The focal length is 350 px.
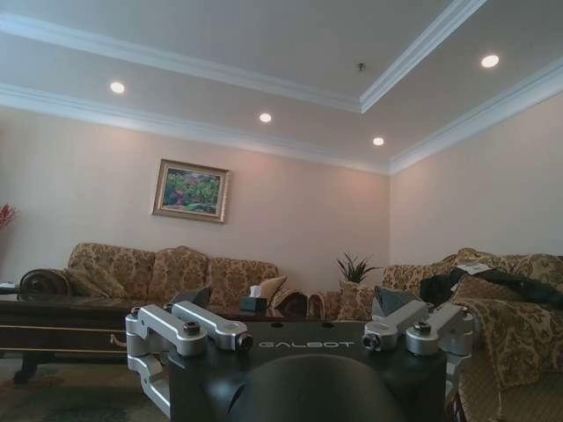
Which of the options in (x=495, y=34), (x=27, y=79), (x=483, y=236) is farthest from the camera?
(x=27, y=79)

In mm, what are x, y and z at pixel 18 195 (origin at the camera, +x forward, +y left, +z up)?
(3372, 2565, 178)

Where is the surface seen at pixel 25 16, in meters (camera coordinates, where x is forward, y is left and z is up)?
(2.709, 2.000, 1.570)

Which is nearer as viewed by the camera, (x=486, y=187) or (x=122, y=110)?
(x=486, y=187)

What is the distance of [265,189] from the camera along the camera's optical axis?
412.3 centimetres

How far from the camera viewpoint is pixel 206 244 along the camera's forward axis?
3803 millimetres

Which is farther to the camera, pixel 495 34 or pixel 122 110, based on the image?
pixel 122 110

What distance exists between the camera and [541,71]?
271.0 centimetres

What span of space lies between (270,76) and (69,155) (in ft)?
7.401

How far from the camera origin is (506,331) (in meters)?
1.394

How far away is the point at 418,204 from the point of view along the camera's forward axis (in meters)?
4.037

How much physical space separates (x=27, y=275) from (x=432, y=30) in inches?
136.78

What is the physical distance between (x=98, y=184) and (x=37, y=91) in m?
1.152

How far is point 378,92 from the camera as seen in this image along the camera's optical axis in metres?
3.240

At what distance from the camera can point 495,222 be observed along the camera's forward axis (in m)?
2.987

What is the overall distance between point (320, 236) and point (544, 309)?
2760 millimetres

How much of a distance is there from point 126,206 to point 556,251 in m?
3.823

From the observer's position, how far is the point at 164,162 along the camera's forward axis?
12.583 feet

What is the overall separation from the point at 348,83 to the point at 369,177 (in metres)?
1.598

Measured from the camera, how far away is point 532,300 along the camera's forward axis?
1.639 m

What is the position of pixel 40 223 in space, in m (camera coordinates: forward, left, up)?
(3.383, 2.344, -0.102)

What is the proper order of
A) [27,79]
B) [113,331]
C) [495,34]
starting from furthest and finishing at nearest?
[27,79] → [495,34] → [113,331]

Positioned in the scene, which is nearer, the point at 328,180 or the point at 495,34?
the point at 495,34
